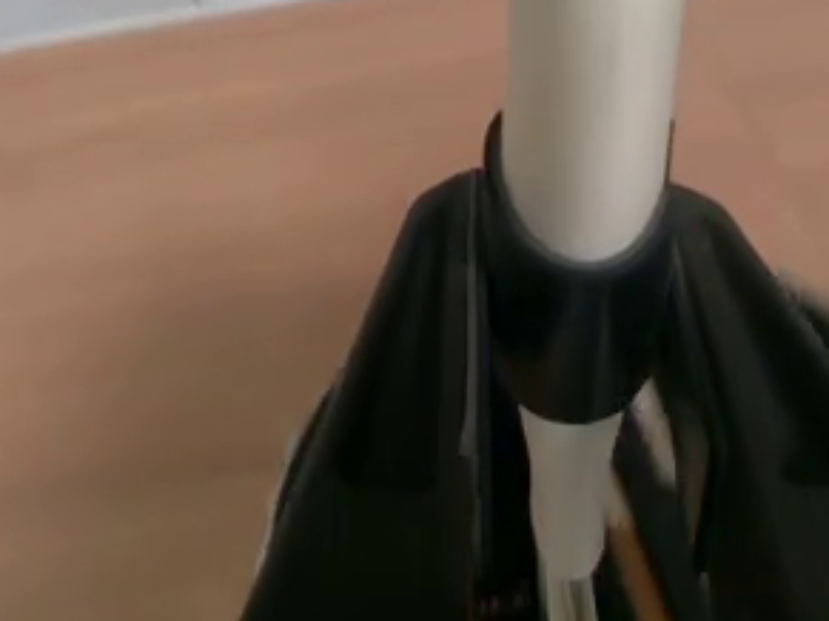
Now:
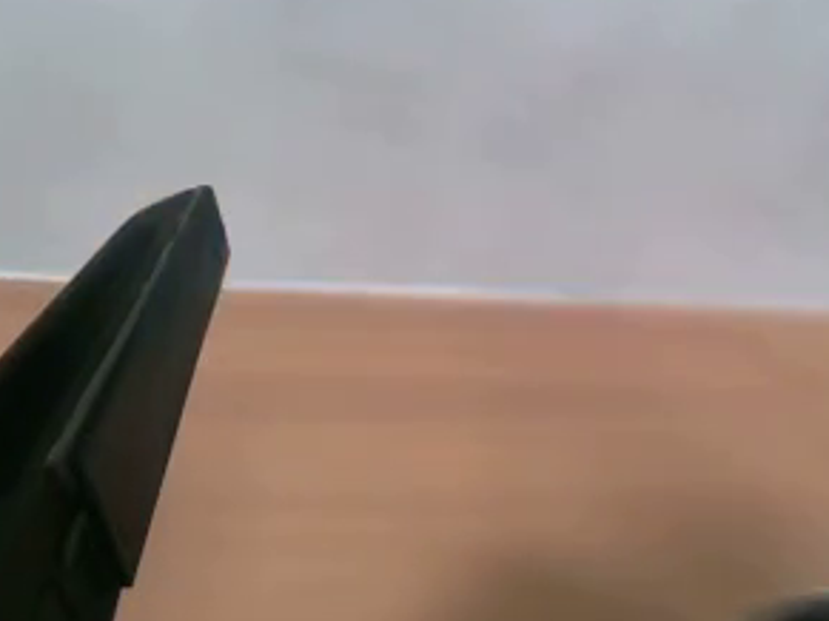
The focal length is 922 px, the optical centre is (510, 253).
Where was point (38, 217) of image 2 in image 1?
out of view
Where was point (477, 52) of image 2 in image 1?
out of view
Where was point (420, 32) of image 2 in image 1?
out of view
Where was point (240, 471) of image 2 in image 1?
out of view
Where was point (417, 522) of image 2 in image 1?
[186, 246]
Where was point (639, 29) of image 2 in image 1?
out of view
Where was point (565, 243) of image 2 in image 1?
out of view
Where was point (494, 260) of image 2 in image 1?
out of view
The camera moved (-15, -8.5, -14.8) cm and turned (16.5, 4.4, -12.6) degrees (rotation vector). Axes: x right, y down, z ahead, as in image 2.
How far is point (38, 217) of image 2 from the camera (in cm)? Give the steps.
In image 1: out of view, so can't triangulate
Depth ≈ 66.2 cm
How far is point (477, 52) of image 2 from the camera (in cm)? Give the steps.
In image 1: out of view, so can't triangulate
Depth ≈ 64.0 cm
